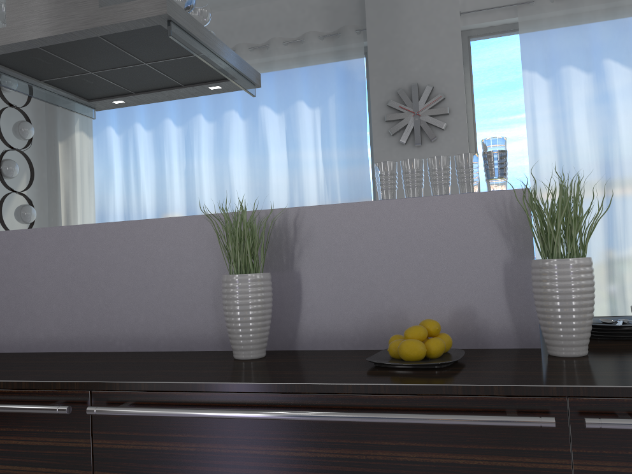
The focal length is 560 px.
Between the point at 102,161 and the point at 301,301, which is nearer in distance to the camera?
the point at 301,301

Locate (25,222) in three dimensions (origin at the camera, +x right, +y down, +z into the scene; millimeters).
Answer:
(-2309, -119, 4477)

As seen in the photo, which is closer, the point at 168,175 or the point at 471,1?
the point at 471,1

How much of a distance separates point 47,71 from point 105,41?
0.48 meters

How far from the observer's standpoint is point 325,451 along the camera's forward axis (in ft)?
4.06

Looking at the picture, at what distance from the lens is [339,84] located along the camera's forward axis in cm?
483

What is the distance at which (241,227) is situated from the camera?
182 centimetres

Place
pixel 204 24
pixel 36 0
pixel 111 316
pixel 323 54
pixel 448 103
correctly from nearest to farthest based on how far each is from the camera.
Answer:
pixel 111 316 → pixel 36 0 → pixel 204 24 → pixel 448 103 → pixel 323 54

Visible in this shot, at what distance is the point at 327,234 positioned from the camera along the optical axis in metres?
1.74

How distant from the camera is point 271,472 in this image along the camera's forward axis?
4.17ft

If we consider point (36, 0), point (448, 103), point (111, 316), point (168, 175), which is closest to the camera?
point (111, 316)

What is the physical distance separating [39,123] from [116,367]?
4.83 meters

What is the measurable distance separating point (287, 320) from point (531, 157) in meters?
3.28

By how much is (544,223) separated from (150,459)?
3.77ft

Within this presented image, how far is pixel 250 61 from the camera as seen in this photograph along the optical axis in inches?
198

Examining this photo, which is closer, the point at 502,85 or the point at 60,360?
the point at 60,360

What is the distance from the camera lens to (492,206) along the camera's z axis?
161cm

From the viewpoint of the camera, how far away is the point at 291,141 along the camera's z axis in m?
4.89

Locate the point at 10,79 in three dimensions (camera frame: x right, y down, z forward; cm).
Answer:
(-136, -70, 252)

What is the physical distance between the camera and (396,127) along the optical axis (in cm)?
453

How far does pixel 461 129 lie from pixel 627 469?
12.0 feet

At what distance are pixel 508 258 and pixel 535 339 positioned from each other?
0.77ft

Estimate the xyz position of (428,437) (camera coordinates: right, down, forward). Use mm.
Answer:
(234, 418, 1179)
